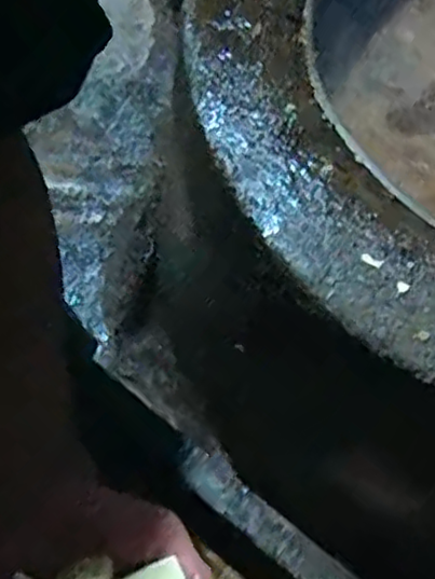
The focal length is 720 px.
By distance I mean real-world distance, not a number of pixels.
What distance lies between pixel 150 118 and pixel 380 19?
1.647 ft

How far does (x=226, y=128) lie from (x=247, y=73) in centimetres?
7.5

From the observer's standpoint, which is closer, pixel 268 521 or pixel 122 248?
pixel 268 521

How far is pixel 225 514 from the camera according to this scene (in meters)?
0.504

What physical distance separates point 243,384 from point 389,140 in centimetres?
50.9

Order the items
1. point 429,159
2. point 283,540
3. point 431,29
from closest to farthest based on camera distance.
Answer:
point 283,540 < point 429,159 < point 431,29

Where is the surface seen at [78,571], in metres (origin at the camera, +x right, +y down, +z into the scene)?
(-0.069, 0.141, 0.391)

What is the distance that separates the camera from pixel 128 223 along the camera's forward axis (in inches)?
53.30

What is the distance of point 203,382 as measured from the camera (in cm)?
126.4

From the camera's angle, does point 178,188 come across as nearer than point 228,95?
No

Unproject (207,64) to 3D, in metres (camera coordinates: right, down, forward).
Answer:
(-0.011, -0.236, 0.737)

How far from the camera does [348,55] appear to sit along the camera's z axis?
1068 millimetres

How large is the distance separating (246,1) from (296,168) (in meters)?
0.224

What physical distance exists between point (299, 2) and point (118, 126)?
2.192 feet

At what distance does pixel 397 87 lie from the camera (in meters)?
1.021

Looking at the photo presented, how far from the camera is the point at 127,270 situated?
132.8 cm

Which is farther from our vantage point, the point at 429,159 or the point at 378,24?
the point at 378,24

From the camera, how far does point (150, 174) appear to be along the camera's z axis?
1.372 meters

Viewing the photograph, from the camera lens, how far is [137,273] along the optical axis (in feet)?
4.358

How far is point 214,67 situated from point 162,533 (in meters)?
0.481

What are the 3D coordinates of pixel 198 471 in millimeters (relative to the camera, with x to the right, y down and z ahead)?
(-12, 123, 514)

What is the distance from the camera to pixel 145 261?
132.6 cm

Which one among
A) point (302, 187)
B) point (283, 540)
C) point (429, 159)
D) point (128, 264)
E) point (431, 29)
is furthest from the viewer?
point (128, 264)
